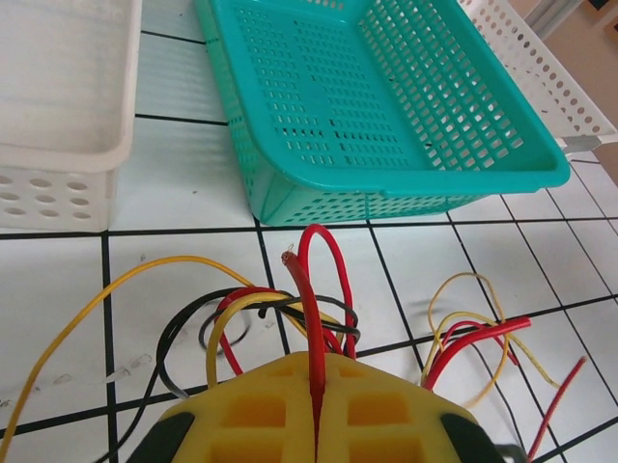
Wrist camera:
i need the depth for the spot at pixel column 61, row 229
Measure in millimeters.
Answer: 216 mm or so.
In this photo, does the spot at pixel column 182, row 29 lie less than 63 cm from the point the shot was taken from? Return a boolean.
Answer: True
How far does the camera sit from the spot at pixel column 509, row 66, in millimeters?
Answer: 538 mm from the camera.
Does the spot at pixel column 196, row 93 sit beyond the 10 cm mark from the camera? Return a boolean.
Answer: True
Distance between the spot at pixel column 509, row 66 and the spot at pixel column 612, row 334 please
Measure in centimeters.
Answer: My estimate is 37.4 cm.
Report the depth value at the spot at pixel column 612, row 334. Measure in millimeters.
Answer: About 388 mm from the camera.
